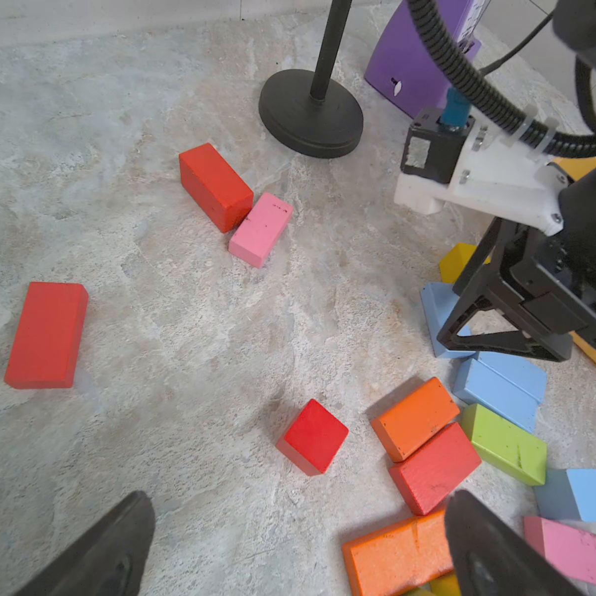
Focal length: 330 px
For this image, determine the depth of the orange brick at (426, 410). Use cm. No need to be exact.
Depth: 23 centimeters.
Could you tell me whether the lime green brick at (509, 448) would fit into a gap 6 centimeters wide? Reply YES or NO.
YES
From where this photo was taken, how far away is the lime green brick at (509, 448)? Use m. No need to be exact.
Approximately 0.23 meters.
